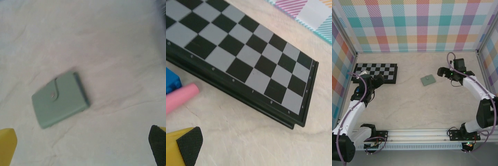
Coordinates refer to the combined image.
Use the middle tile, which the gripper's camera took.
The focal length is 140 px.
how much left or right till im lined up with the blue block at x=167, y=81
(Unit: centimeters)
left: 15.4 centimeters
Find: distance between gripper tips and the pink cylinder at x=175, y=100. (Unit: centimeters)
18.1 centimeters
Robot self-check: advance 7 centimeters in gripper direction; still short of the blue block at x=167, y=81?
yes
